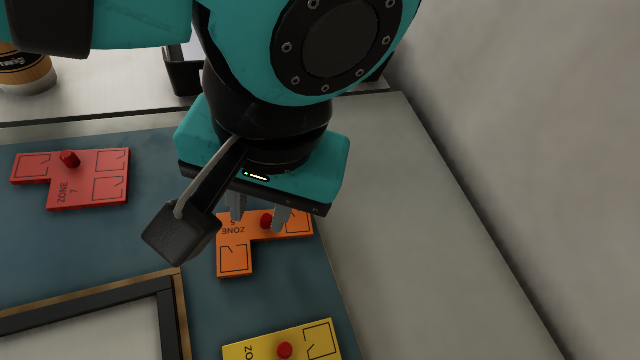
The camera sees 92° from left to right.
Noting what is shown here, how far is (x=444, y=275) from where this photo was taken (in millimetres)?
391

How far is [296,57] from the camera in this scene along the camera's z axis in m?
0.10

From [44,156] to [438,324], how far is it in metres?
0.48

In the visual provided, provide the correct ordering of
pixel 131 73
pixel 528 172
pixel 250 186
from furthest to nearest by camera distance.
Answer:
pixel 131 73
pixel 528 172
pixel 250 186

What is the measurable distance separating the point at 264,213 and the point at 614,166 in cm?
35.4

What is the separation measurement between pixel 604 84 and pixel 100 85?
591 mm

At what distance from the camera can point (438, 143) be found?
0.52 m

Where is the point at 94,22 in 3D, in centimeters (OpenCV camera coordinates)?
(-5.6, -3.9, 7.7)

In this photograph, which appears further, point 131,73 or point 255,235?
point 131,73

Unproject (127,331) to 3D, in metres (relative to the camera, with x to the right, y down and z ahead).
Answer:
(-0.171, 0.135, 0.277)

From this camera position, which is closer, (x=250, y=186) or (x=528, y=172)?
(x=250, y=186)

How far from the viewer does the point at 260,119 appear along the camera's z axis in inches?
5.62

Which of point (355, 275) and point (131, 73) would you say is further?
point (131, 73)

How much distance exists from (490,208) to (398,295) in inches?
7.76

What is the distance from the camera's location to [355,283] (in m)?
0.36

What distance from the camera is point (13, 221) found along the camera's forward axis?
30.9cm

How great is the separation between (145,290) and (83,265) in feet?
0.23

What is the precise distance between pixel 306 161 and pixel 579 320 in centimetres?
38.9

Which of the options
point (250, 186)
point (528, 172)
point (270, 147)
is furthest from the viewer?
point (528, 172)

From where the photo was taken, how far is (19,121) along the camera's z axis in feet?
1.24

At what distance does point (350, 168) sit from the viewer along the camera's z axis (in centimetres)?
44.7

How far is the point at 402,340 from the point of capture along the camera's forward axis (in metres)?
0.34

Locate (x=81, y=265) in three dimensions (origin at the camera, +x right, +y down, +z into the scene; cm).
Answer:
(-23.0, 8.3, 30.1)
